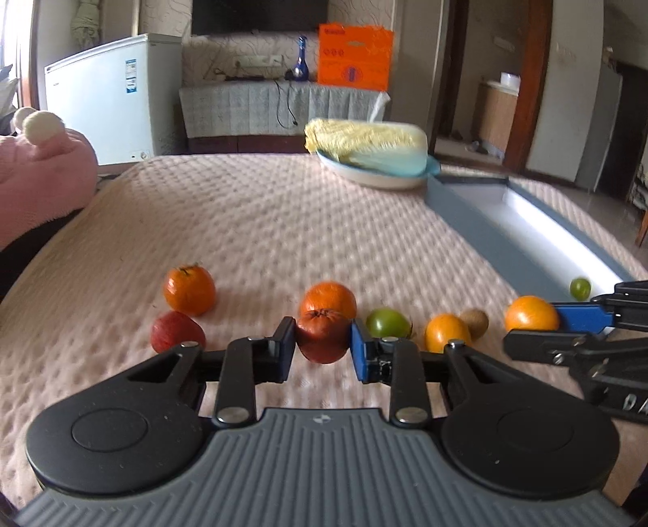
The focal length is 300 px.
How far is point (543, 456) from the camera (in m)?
0.04
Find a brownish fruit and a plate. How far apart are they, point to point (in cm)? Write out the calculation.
Brownish fruit: pixel (322, 333), depth ≈ 14.0 cm
Plate: pixel (367, 178), depth ≈ 41.4 cm
Gap in the image plane ≈ 15.7 cm
Depth gap = 41.4 − 14.0 = 27.4 cm
Distance = √(gap in the image plane² + depth gap²) = √(15.7² + 27.4²) = 31.6 cm
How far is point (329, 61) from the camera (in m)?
1.46
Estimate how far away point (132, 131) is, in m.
1.38
